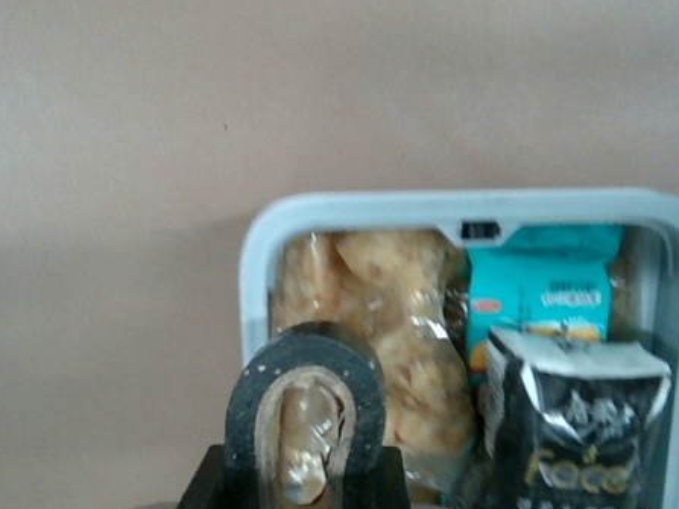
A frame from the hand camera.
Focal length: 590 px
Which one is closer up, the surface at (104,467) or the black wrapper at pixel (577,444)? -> I'd say the black wrapper at pixel (577,444).
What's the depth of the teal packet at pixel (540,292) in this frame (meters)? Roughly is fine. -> It's about 0.19 meters away.
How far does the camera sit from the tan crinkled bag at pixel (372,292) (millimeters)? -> Estimated at 195 millimeters.
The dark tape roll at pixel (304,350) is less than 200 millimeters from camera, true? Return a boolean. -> true
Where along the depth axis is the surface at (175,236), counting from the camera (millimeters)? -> 292 millimeters or so.
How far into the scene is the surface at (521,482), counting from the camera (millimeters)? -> Approximately 181 millimeters.
